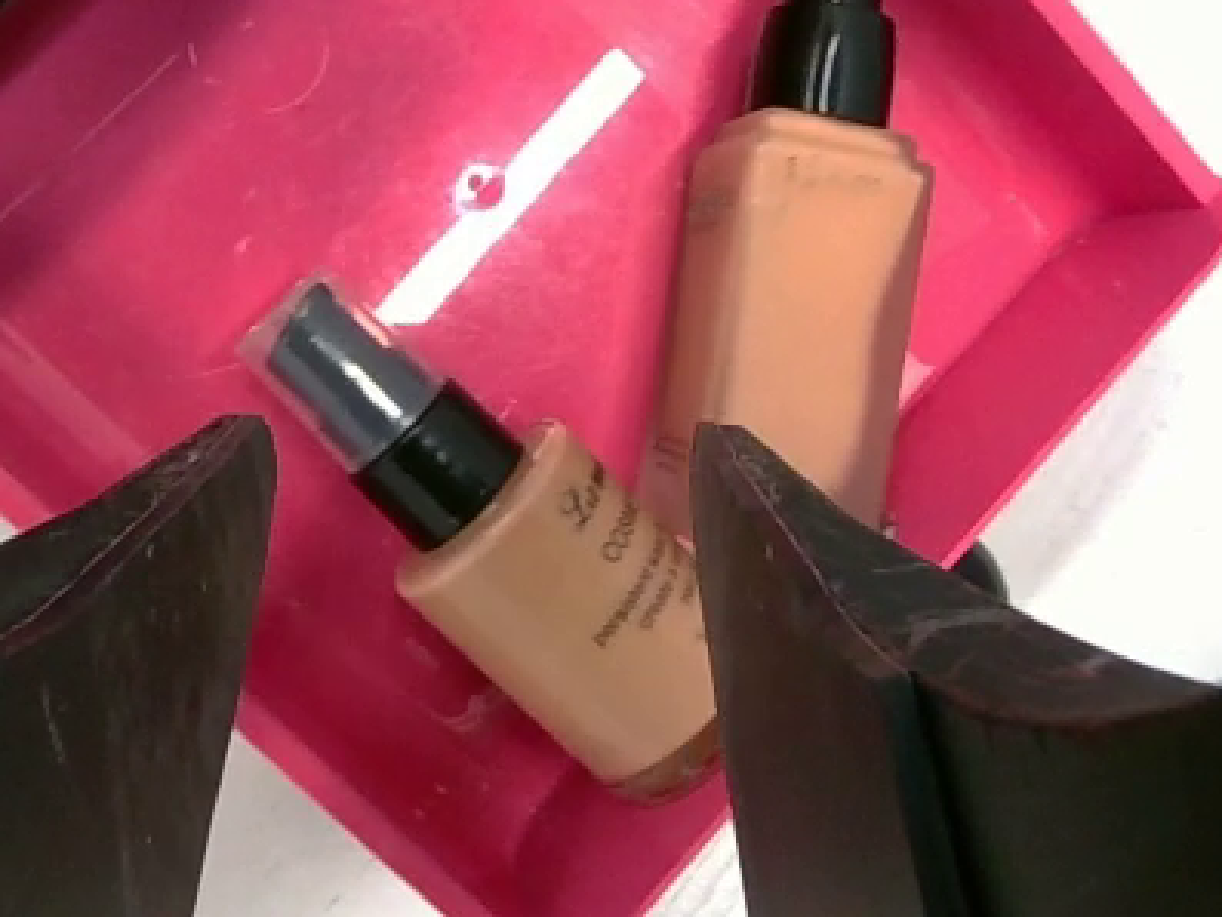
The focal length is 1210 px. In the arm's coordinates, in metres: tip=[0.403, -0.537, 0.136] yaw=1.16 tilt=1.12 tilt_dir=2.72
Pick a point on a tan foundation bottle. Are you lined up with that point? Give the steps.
Tan foundation bottle: pixel (804, 201)
Where the gripper would land if lowered vertically: (479, 476)
Offset right in the image ≈ 0.049 m
Offset up in the image ≈ 0.042 m
Image right, in the arm's axes = (cos(yaw), sin(yaw)) = (cos(1.16), sin(1.16)) = (0.399, 0.917)
Image up, in the arm's axes = (-sin(yaw), cos(yaw)) = (-0.917, 0.399)
Move = offset right · image right + offset up · image up = 0.049 · (0.399, 0.917) + 0.042 · (-0.917, 0.399) = (-0.019, 0.062) m
Goal = tip + move = (0.403, -0.537) + (-0.019, 0.062) = (0.384, -0.475) m
Length of the move = √((-0.019)² + 0.062²) = 0.065 m
Lined up (within 0.02 m)? 0.065 ≥ 0.02, so no
